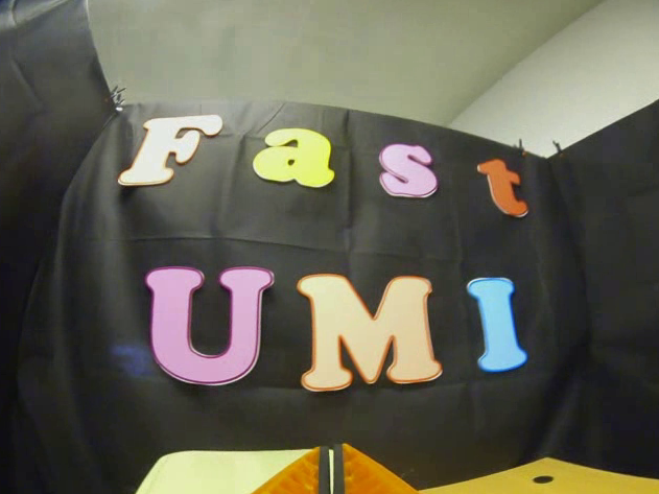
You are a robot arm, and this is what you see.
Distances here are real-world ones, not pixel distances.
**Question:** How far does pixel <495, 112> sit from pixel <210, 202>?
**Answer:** Best guess: 1631 millimetres.

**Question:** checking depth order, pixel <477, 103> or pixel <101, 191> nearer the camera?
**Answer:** Pixel <101, 191> is nearer the lens.

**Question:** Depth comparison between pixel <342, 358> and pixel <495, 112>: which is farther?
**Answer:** Pixel <495, 112>, it's more distant.

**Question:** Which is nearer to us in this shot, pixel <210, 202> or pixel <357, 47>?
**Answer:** Pixel <210, 202> is closer.

